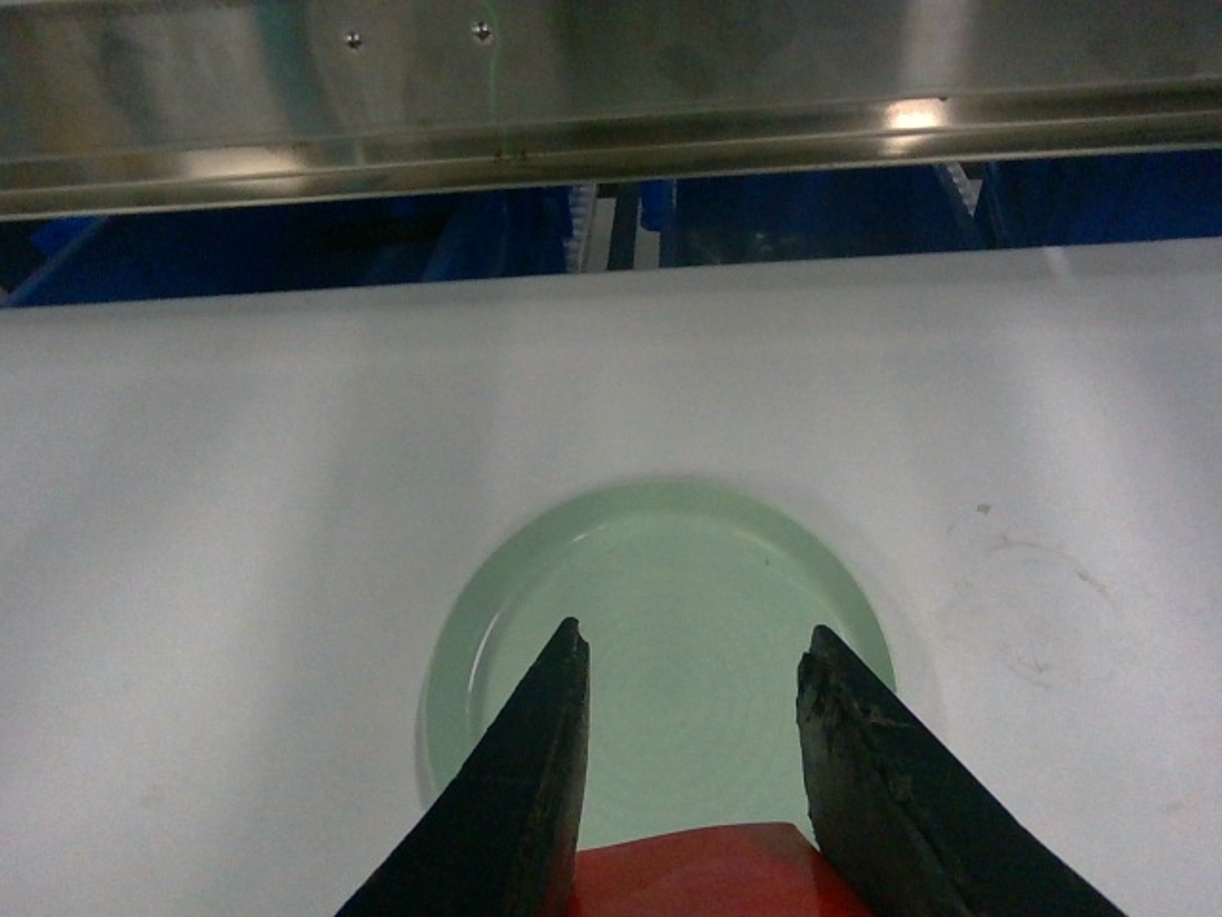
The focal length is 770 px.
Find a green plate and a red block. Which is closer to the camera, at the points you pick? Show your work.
Green plate: pixel (659, 575), depth: about 34.0 cm
Red block: pixel (699, 870), depth: about 8.0 cm
Comparison: 8.0 < 34.0
Answer: red block
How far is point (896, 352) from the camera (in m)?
0.407
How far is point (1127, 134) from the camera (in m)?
0.348
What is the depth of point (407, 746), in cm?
31.0
